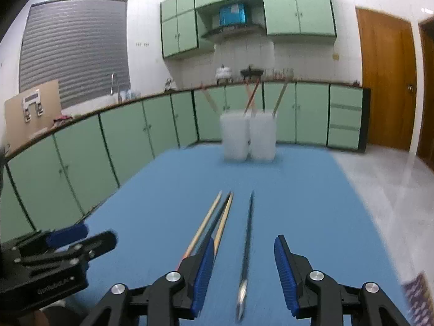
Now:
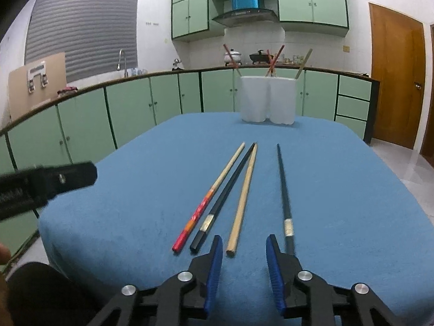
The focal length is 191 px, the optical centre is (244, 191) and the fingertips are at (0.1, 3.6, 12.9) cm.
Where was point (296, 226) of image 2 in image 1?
[250, 287]
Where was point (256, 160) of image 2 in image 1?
[229, 216]
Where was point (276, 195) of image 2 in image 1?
[240, 256]
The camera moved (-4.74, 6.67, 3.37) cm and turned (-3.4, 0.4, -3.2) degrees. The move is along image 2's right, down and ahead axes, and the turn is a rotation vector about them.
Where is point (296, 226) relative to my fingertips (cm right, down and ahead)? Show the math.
Same point in image 1: (250, 287)
Lens distortion: noticeable, but triangulation still works here
With the camera's turn undone = (250, 287) rotated by (3.4, -0.4, 3.2) degrees = (244, 273)
Disparity in x = 244 - 296 = -52 px
Pixels from centre = 244 - 244 = 0 px
Depth = (focal length × move right - pixels from centre × move ahead) / disparity = (191 × (-4.74) - 0 × 3.37) / (-52) = (-905.34 - 0) / (-52) = -905.34 / (-52) = 17.4 cm
Right of the camera ≈ 5.0 cm
Down from the camera ≈ 3.3 cm
Offset = (right, down, depth) - fingertips = (5.0, 3.3, 17.4) - (0.1, 3.6, 12.9) = (4.9, -0.3, 4.5) cm
Would closing now pinch that exact spot? no
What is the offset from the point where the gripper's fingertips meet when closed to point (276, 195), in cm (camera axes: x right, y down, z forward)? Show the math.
Same point in image 1: (240, 256)
Lens distortion: too large to triangulate
Estimated depth ≈ 21.6 cm
Right of the camera = (x - centre x) × depth / focal length = (276 - 244) × 21.6 / 191 = 3.6 cm
Down from the camera = (y - centre y) × depth / focal length = (195 - 191) × 21.6 / 191 = 0.5 cm
Offset = (right, down, depth) - fingertips = (3.6, 0.5, 21.6) - (0.1, 3.6, 12.9) = (3.5, -3.1, 8.7) cm
Would closing now pinch that exact spot? no
